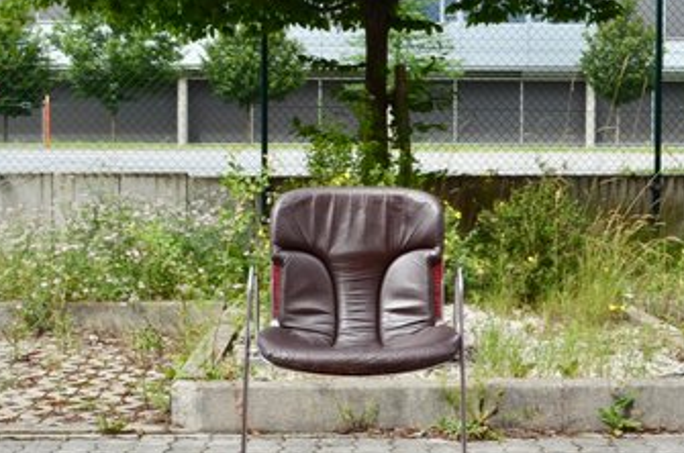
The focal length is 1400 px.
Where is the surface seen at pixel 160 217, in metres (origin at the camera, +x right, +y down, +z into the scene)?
(-1.36, -0.07, 10.55)

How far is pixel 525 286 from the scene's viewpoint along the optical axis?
9.34m

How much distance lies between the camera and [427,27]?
11831 mm

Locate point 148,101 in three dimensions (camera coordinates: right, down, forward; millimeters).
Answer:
(-1827, -1183, 13211)

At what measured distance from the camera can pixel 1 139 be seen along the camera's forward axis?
16.4 m

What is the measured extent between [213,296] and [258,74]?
318cm

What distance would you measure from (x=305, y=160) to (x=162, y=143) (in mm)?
3430

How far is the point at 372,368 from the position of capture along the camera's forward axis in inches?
193

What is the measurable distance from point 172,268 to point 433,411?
3.40m

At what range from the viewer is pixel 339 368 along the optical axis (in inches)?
193

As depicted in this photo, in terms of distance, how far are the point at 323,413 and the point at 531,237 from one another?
3.18 m

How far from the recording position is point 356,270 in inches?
220

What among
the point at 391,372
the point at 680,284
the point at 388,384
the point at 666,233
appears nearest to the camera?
the point at 391,372

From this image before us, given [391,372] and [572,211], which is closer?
[391,372]

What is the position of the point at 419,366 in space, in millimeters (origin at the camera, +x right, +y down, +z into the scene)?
(272, 490, 4935)

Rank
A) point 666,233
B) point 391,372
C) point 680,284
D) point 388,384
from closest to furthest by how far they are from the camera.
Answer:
point 391,372
point 388,384
point 680,284
point 666,233

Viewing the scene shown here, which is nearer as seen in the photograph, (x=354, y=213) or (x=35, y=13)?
(x=354, y=213)

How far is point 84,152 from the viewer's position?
12.9 metres

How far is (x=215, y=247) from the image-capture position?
993 centimetres

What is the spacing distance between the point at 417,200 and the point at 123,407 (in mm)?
2346

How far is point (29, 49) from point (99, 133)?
5.39 ft

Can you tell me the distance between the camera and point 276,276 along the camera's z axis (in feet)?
18.0

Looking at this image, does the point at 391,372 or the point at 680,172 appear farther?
the point at 680,172
